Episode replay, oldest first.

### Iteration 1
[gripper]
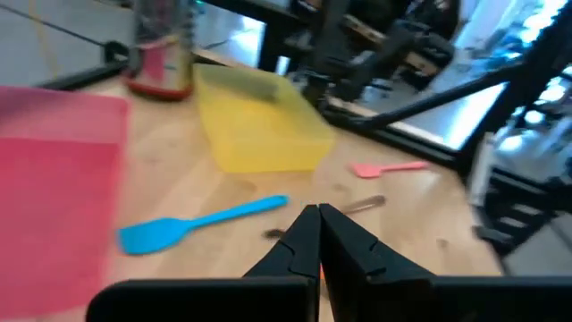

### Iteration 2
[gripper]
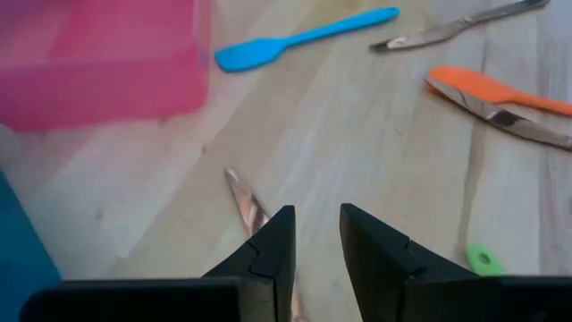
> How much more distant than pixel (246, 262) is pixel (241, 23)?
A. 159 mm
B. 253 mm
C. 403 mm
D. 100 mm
B. 253 mm
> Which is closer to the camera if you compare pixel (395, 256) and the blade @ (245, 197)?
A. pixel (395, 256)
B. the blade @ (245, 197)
A. pixel (395, 256)
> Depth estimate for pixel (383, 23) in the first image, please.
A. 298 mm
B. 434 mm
A. 298 mm
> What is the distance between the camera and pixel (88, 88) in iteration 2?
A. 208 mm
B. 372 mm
A. 208 mm
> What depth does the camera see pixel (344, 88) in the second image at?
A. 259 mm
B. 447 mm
A. 259 mm
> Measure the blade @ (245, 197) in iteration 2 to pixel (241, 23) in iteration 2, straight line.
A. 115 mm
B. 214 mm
B. 214 mm
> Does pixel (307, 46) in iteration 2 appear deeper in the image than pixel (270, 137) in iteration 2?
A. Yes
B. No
A. Yes
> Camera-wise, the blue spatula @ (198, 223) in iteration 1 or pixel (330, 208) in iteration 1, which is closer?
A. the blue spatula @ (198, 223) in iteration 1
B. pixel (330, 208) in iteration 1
B. pixel (330, 208) in iteration 1
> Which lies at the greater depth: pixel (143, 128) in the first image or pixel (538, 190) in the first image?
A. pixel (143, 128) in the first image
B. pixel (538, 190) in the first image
B. pixel (538, 190) in the first image
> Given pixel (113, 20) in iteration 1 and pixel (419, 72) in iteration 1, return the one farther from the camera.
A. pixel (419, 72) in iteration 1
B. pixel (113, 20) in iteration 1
B. pixel (113, 20) in iteration 1
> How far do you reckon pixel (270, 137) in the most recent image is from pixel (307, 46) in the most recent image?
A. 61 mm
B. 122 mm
B. 122 mm
